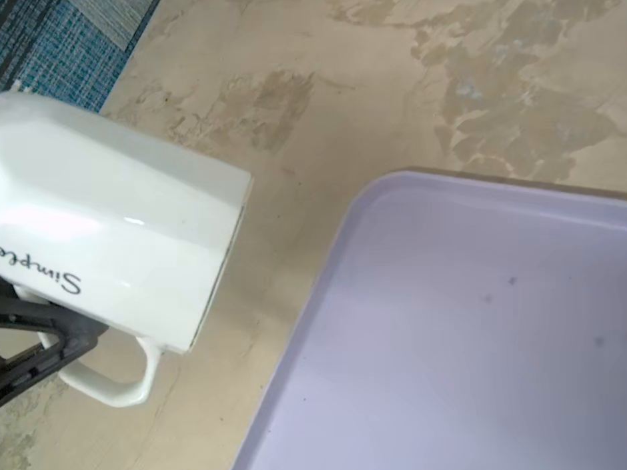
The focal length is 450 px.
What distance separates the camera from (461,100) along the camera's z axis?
0.31 meters

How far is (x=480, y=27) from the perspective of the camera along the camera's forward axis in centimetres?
33.1

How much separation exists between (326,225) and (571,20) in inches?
7.47

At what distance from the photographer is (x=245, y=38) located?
20.00 inches

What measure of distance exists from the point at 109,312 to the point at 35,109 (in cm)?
7.7

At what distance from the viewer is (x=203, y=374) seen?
0.33m

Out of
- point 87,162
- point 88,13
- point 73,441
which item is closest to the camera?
point 87,162

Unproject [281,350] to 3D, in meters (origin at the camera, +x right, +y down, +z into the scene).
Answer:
(-0.023, 0.074, 0.304)

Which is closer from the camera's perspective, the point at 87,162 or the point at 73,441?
the point at 87,162

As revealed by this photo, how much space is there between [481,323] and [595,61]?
0.16m

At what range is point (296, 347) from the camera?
290 millimetres

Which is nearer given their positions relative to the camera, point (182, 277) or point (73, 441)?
point (182, 277)

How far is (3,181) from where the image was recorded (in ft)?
0.50

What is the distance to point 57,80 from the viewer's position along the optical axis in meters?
0.68

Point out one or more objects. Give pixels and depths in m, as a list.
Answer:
- tray (614, 346): 0.208 m

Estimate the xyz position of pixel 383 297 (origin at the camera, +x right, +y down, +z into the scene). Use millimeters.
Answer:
(41, 36, 278)

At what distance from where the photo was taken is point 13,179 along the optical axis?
0.15 meters

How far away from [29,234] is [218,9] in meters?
0.50
